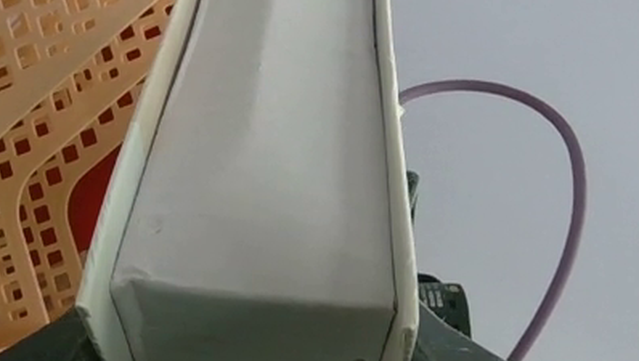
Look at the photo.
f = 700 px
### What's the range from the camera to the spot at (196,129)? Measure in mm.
I'd say 104 mm.

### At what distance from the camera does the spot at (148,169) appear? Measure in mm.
That's 99 mm.

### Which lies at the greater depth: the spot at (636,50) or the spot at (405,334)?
The spot at (636,50) is deeper.

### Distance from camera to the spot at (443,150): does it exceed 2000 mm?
no

